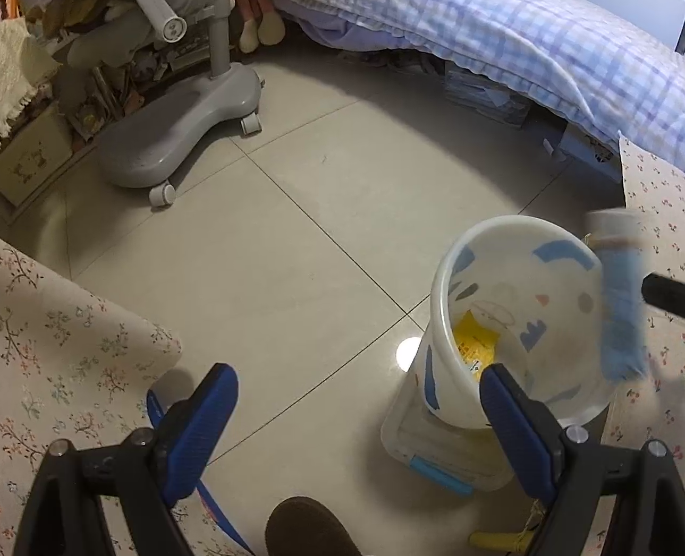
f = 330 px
Estimate how far from the lens the tiled floor @ (292,265) is. Answer in a sentence.
The photo places the tiled floor @ (292,265) at a depth of 24.1 inches.

Estimate how far from the lens the yellow scrap @ (478,342) is. Answer in a sentence.
The photo places the yellow scrap @ (478,342) at a depth of 15.4 inches.

Estimate how far from the lens the point at (205,159) is. Answer in a sentence.
The photo places the point at (205,159) at a depth of 31.6 inches.

